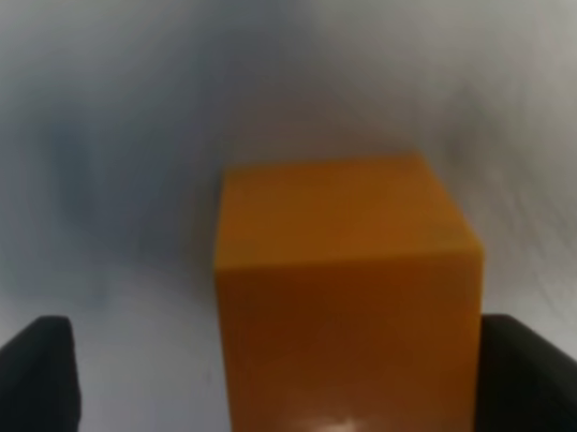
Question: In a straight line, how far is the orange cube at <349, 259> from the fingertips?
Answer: I'd put it at 31 mm.

